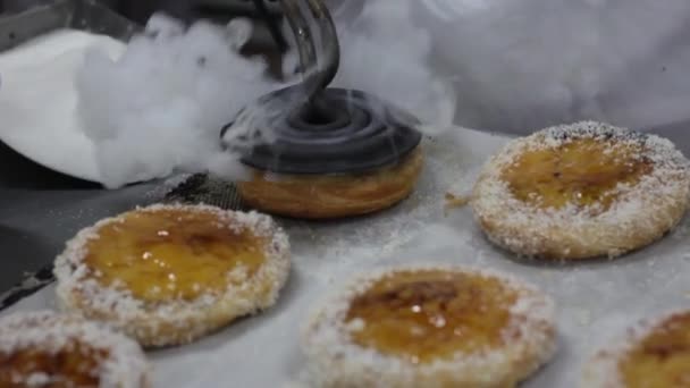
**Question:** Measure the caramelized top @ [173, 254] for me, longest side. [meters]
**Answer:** 0.078 m

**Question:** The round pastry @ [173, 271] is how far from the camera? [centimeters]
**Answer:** 57.1 cm

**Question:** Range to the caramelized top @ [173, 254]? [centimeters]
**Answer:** 58.1 cm

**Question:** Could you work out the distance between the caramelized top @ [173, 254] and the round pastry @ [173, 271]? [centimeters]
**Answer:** 1.3 cm

